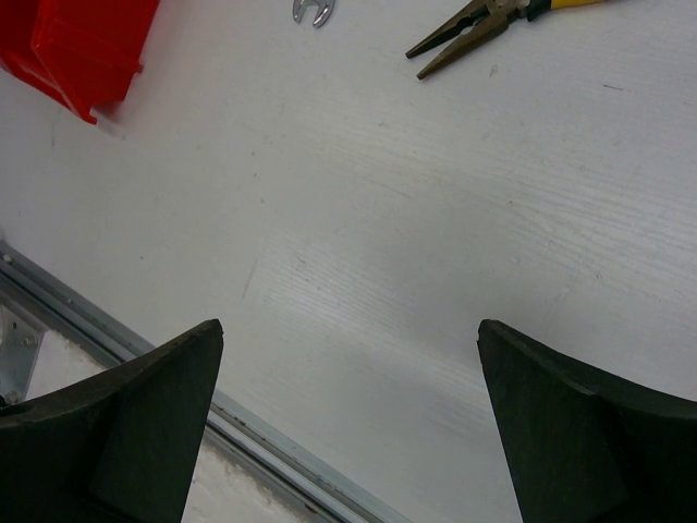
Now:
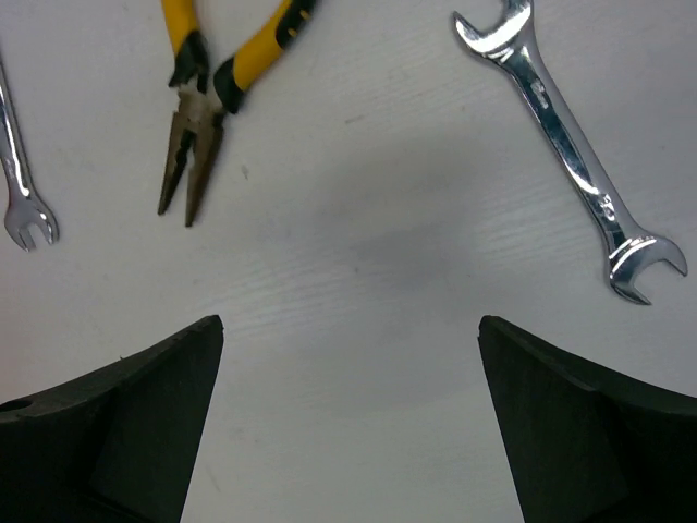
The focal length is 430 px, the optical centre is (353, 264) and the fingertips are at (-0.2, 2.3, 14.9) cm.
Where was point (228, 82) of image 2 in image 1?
out of view
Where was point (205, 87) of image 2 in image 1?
out of view
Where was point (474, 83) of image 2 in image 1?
out of view
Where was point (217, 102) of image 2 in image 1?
[525, 2]
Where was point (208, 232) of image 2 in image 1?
[427, 94]
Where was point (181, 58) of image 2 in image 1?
out of view
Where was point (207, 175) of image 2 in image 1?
[467, 51]
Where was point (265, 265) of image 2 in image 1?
[443, 148]
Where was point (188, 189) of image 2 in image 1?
[445, 50]
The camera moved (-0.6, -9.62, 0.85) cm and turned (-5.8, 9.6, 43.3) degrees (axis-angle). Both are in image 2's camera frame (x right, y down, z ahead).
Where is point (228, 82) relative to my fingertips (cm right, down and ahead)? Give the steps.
Same point in image 1: out of view, so can't triangulate
Depth by eye ~ 19.9 cm
Right of the camera = (x - centre x) * depth / focal length = (228 - 353) * 19.9 / 430 = -5.8 cm
Down from the camera = (y - centre y) * depth / focal length = (82 - 264) * 19.9 / 430 = -8.4 cm
Offset = (right, down, depth) - fingertips = (-5.8, -8.4, 19.9) - (-0.2, 2.3, 14.9) = (-5.6, -10.7, 5.0) cm
Would closing now pinch that exact spot? no
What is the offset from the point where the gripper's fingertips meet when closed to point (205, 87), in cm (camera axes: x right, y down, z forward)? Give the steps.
Same point in image 1: out of view, so can't triangulate
Depth by eye ~ 20.4 cm
Right of the camera = (x - centre x) * depth / focal length = (205 - 353) * 20.4 / 430 = -7.0 cm
Down from the camera = (y - centre y) * depth / focal length = (87 - 264) * 20.4 / 430 = -8.4 cm
Offset = (right, down, depth) - fingertips = (-7.0, -8.4, 20.4) - (-0.2, 2.3, 14.9) = (-6.8, -10.7, 5.5) cm
Would closing now pinch that exact spot? no
